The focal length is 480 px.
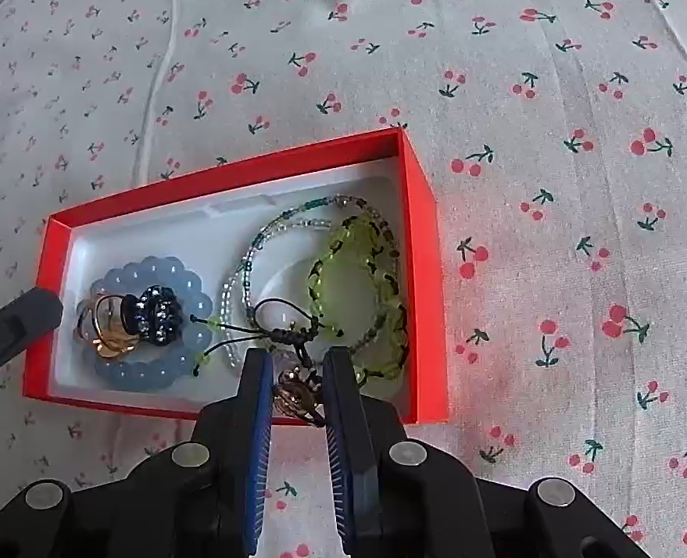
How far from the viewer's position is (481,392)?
0.169 metres

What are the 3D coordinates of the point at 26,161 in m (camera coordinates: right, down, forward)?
(-0.249, -0.089, 0.312)

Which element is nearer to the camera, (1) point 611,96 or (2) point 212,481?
(2) point 212,481

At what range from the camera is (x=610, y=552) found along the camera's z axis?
5.8cm

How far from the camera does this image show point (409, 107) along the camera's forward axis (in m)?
0.205

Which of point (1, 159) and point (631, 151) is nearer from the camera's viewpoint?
point (631, 151)

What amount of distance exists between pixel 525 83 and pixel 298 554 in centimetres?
21.9

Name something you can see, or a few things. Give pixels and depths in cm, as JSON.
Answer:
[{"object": "cherry-print bedspread", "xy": [610, 3], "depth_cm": 18.5}]

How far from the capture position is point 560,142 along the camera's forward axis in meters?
0.180

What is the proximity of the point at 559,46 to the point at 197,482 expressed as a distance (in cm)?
21.7

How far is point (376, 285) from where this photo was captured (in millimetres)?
155

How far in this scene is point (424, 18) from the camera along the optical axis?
0.709ft

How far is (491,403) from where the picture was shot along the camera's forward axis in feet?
0.544

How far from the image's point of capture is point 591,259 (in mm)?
165

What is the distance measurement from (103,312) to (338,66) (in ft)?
0.522

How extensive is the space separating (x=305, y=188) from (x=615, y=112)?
134mm

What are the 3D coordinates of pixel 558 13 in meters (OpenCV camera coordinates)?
(0.109, -0.126, 0.194)

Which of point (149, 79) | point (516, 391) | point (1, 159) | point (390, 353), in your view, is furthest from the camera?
point (1, 159)
